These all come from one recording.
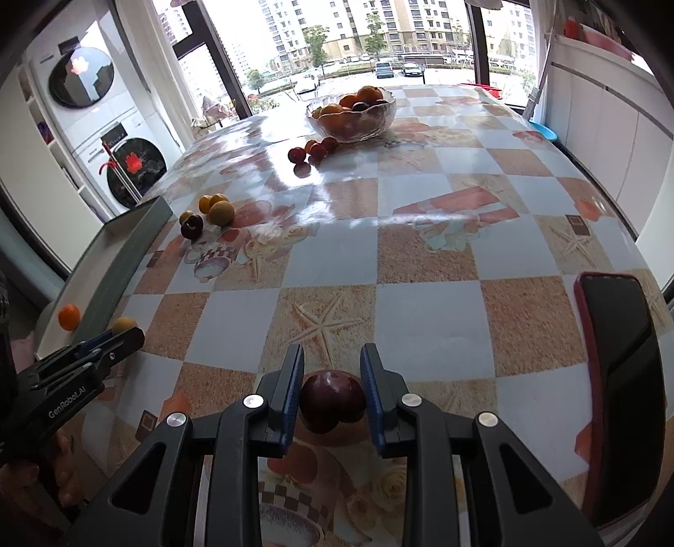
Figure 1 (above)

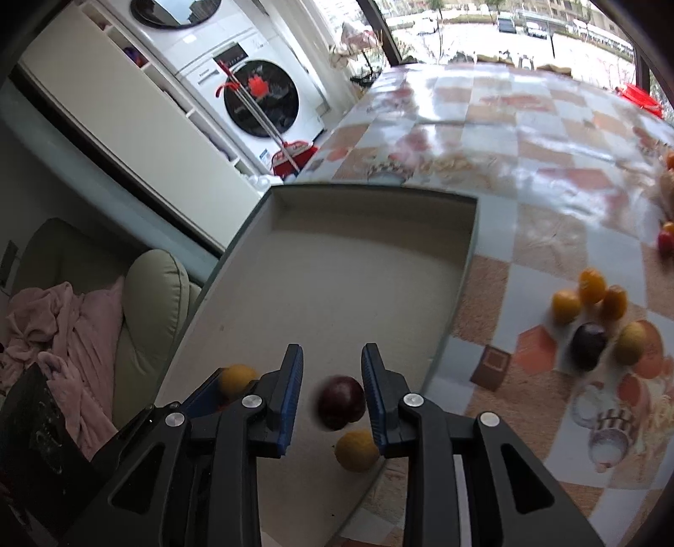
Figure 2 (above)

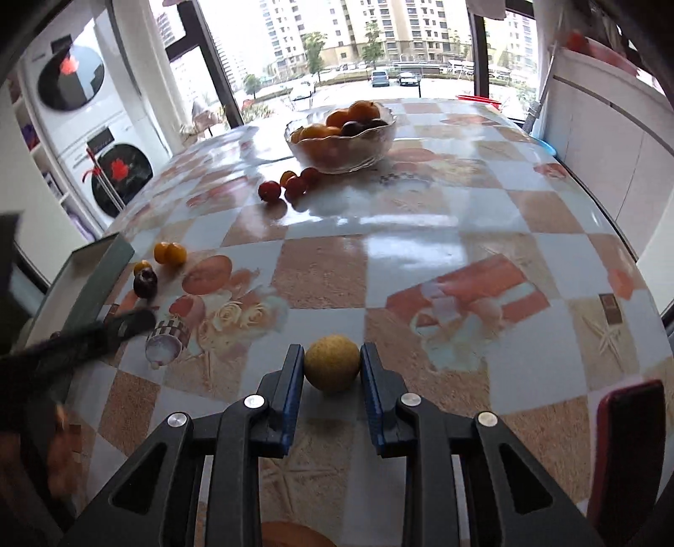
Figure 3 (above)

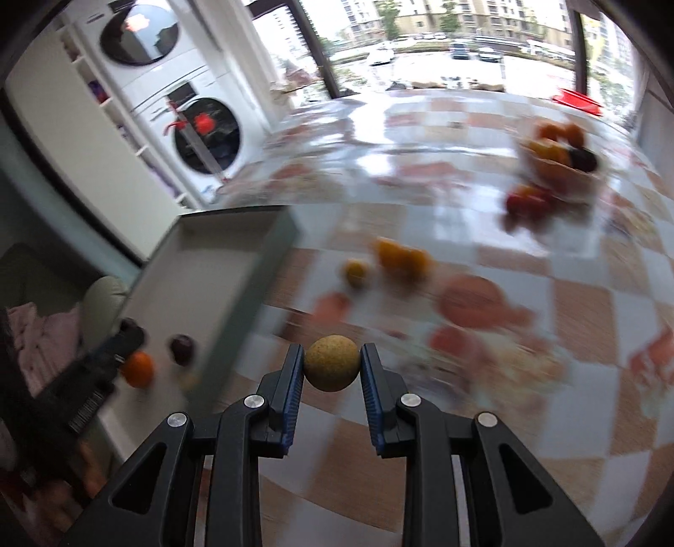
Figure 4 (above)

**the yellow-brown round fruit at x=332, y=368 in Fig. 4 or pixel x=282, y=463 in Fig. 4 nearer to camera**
Between the yellow-brown round fruit at x=332, y=368 in Fig. 4 and pixel x=282, y=463 in Fig. 4, the one more in the foreground is the yellow-brown round fruit at x=332, y=368 in Fig. 4.

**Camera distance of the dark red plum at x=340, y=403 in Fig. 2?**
From where the picture was taken, the dark red plum at x=340, y=403 in Fig. 2 is about 9.8 cm away.

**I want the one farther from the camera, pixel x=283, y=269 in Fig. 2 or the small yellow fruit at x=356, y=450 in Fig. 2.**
Between pixel x=283, y=269 in Fig. 2 and the small yellow fruit at x=356, y=450 in Fig. 2, the one lying at greater depth is pixel x=283, y=269 in Fig. 2.

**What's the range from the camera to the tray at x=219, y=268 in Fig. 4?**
From the lens, the tray at x=219, y=268 in Fig. 4 is about 26.9 cm away.

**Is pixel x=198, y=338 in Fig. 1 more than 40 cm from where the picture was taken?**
No

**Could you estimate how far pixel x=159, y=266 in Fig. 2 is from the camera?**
From where the picture was taken, pixel x=159, y=266 in Fig. 2 is about 53.9 cm away.

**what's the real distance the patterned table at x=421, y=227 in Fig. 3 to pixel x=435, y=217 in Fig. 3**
Measured point to point, the patterned table at x=421, y=227 in Fig. 3 and pixel x=435, y=217 in Fig. 3 are 1.7 cm apart.

